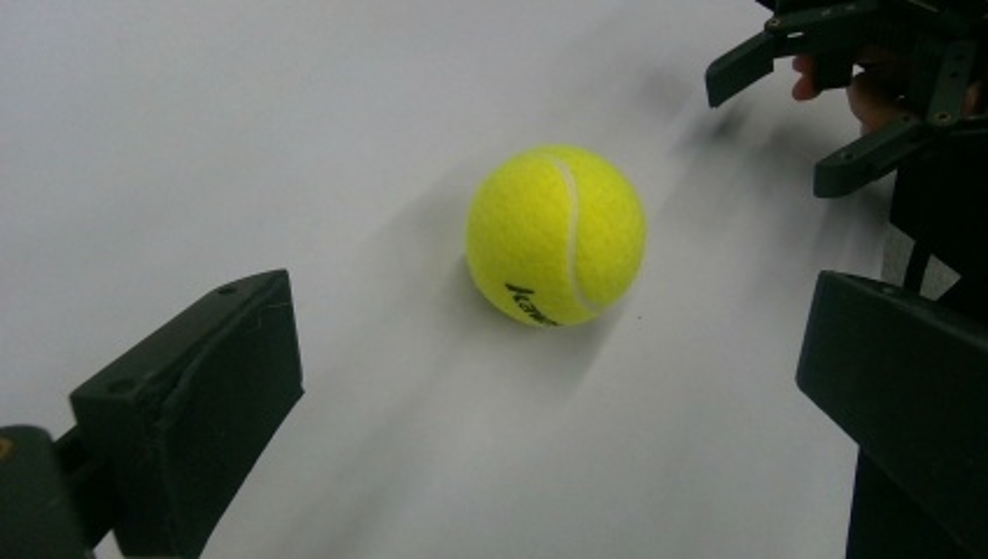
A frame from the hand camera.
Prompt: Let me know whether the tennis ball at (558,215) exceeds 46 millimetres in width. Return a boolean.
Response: True

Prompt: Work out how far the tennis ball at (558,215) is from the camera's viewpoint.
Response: 16.0 centimetres.

